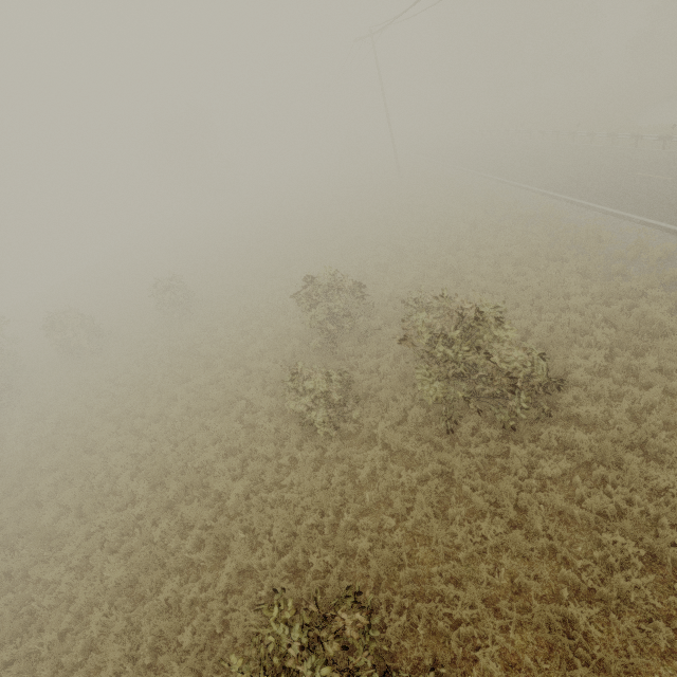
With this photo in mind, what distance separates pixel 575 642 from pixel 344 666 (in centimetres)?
392

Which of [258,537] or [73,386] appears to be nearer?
[258,537]

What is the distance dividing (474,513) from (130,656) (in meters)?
7.98

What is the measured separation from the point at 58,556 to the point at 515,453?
12.8m

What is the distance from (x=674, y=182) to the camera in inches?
643

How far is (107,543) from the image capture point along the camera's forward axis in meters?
9.43

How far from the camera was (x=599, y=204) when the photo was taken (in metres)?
17.1

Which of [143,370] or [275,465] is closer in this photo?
[275,465]

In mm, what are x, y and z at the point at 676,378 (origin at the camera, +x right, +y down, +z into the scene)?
(8791, 1032, 8805)

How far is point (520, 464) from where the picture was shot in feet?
26.2

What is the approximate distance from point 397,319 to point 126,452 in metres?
11.6

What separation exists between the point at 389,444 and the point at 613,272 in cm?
1065

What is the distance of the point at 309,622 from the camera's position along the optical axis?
5.12 metres

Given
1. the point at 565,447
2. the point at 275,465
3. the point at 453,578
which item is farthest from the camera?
the point at 275,465

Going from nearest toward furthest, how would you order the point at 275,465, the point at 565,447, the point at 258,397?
the point at 565,447 < the point at 275,465 < the point at 258,397

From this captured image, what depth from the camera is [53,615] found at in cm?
813

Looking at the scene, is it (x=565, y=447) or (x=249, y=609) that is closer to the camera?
(x=249, y=609)

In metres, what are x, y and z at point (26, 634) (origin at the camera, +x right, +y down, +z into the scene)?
(-7.83, 7.43, 8.51)

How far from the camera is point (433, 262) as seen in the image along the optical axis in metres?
17.4

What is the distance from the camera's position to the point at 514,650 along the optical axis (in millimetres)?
5750
